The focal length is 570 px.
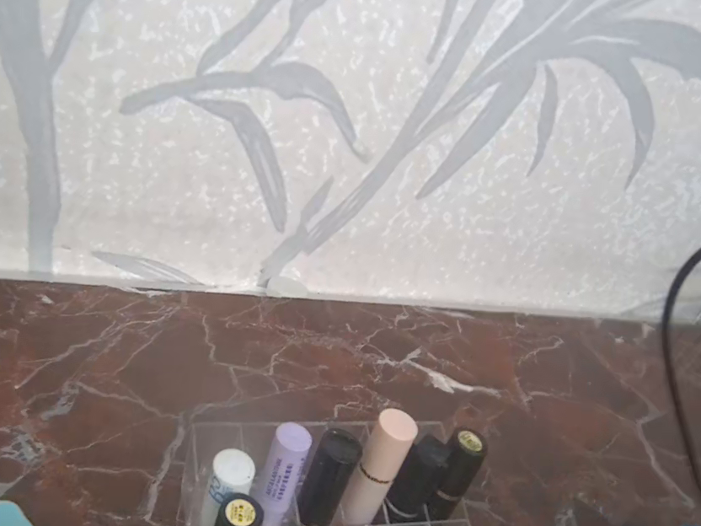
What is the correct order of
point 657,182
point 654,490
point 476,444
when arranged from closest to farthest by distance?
1. point 476,444
2. point 654,490
3. point 657,182

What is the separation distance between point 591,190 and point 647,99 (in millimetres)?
89

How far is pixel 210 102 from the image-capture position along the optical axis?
1.479ft

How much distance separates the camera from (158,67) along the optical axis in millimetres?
424

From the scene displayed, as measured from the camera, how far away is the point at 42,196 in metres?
0.433

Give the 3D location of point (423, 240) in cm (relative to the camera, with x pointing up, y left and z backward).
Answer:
(1.8, -6.9, -59.9)

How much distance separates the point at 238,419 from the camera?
37.7 centimetres

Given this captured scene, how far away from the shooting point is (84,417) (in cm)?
33.2

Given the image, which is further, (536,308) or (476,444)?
(536,308)

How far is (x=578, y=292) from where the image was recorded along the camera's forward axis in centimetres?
72.5

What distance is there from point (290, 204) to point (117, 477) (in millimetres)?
283

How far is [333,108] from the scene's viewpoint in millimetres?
493

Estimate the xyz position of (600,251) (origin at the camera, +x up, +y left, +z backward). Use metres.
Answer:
(0.007, -0.276, -0.700)

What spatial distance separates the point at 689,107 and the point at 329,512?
560 millimetres

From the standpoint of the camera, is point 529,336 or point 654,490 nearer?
point 654,490

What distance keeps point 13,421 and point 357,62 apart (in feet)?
1.175

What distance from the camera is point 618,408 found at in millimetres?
549

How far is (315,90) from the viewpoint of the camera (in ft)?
1.573

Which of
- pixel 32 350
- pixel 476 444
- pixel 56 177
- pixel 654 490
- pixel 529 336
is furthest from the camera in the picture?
pixel 529 336

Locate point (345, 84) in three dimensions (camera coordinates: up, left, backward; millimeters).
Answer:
(133, 8, -487)

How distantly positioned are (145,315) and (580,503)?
35.2 centimetres

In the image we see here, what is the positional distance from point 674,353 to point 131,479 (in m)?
0.602
